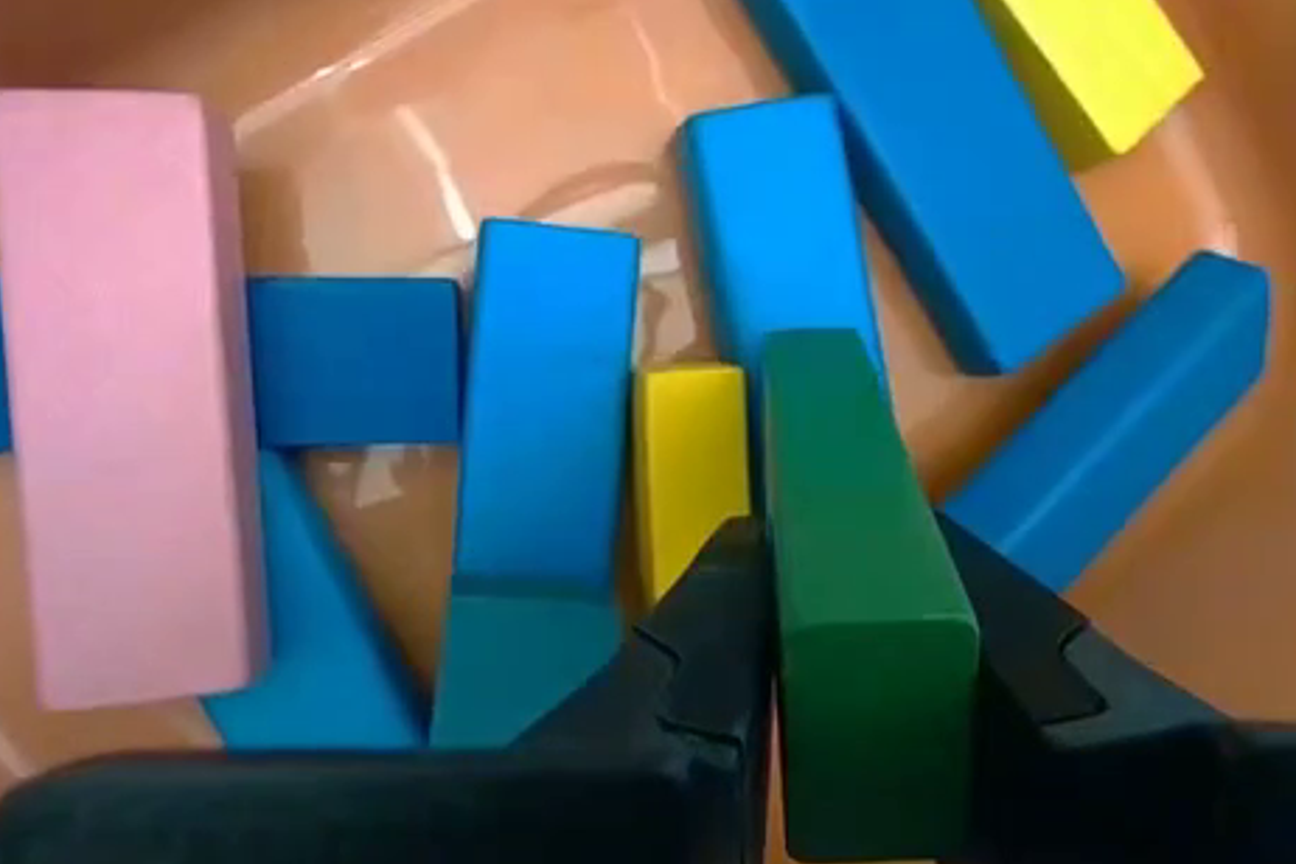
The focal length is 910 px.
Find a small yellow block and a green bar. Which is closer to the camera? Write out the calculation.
Small yellow block: at (691, 467), depth ≈ 13.2 cm
Green bar: at (862, 559), depth ≈ 7.7 cm
Depths: 7.7 < 13.2
Closer to the camera: green bar
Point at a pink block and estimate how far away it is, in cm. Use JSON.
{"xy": [119, 380], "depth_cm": 10.8}
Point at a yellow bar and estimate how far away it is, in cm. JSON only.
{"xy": [1064, 12], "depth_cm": 15.4}
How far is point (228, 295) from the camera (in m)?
0.116
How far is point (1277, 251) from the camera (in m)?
0.174
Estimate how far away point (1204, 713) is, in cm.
6.1
